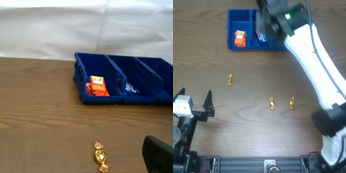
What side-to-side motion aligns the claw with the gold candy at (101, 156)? Roughly 55 millimeters to the right.
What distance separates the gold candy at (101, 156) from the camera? 265 millimeters from the camera.
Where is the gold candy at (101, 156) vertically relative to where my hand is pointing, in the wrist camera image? Moving 150 millimeters down aligns it.
